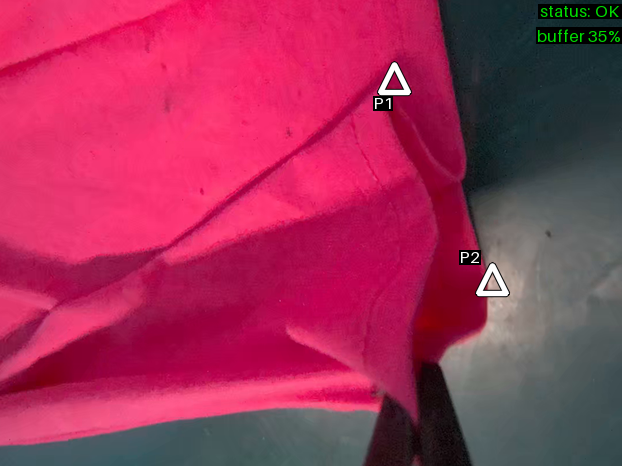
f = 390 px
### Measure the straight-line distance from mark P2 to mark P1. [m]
About 0.073 m.

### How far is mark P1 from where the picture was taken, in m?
About 0.113 m.

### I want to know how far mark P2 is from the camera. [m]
About 0.129 m.

